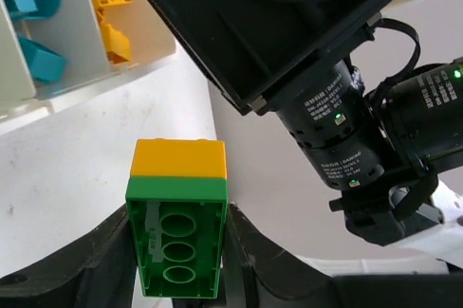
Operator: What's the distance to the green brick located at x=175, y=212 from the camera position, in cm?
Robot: The camera is 12 cm from the green brick located at x=175, y=212.
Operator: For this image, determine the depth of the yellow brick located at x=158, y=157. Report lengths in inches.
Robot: It's about 5 in away.
